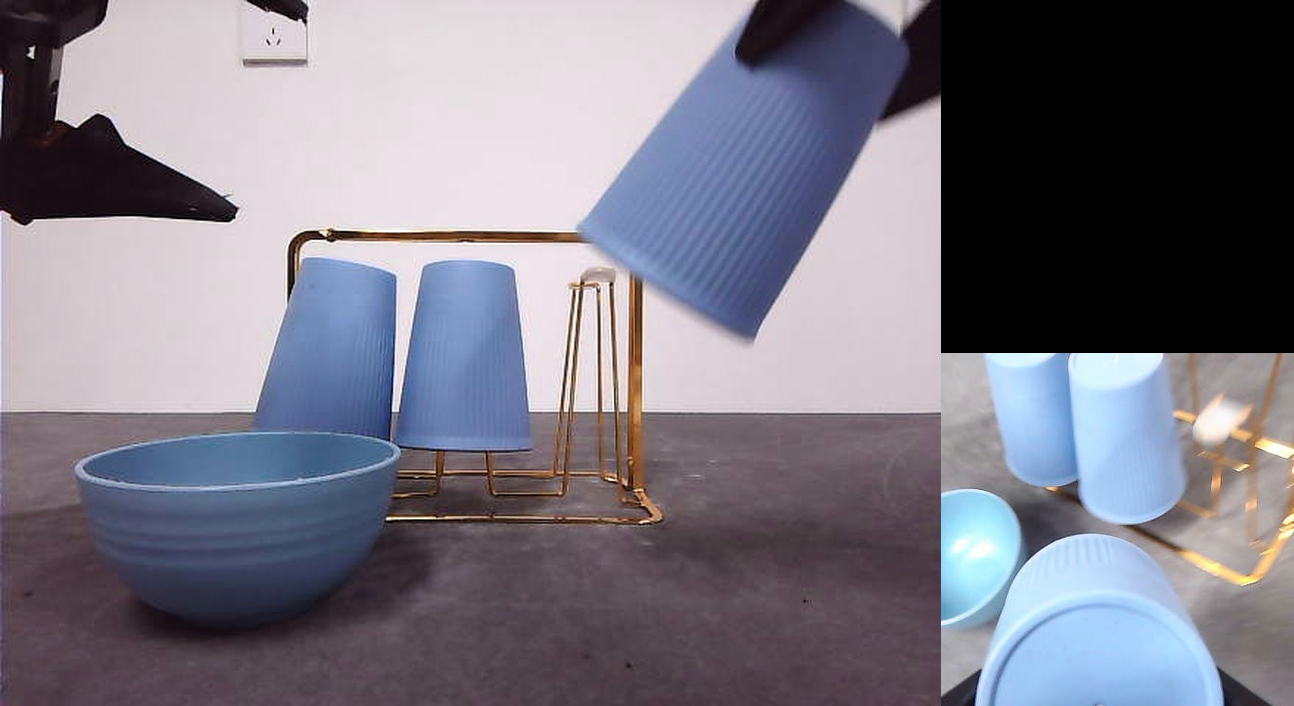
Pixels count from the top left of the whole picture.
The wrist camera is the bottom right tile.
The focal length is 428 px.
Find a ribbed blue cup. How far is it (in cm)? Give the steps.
Location: (1097, 678)
Opposite edges: (982, 671), (1216, 671)
Apparent size = 1216 − 982 = 234 px
Physical size ≈ 5.1 cm
Distance = focal length × physical size ÷ apparent size = 428 × 5.1 ÷ 234 = 9.3 cm
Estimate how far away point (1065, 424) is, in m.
0.307
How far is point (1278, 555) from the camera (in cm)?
32.4
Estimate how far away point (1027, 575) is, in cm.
12.5
